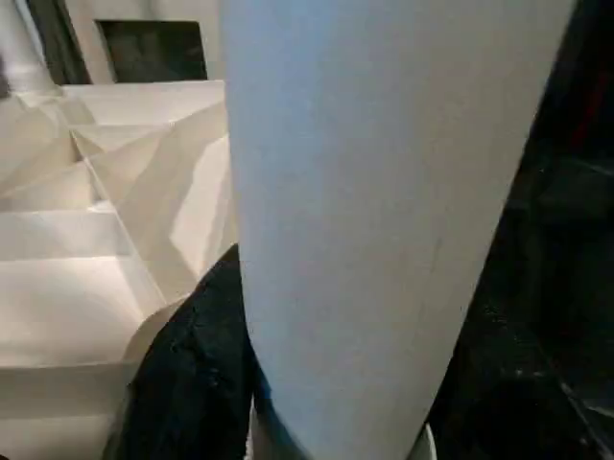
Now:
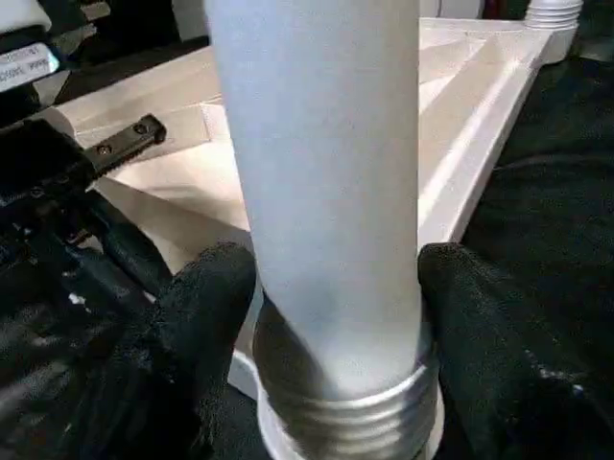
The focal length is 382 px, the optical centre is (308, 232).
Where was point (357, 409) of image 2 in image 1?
out of view
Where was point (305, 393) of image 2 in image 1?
out of view
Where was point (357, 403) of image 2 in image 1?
out of view
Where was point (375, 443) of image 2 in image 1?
out of view
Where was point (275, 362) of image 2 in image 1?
out of view
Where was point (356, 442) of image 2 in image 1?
out of view
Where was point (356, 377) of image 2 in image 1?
out of view
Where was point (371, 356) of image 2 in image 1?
out of view
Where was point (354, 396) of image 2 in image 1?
out of view
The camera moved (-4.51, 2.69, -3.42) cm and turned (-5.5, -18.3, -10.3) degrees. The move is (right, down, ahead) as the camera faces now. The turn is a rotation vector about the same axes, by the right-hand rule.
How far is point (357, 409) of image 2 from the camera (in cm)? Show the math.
In image 1: out of view, so can't triangulate
Depth ≈ 8.9 cm
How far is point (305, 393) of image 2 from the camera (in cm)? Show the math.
In image 1: out of view, so can't triangulate
Depth ≈ 9.1 cm
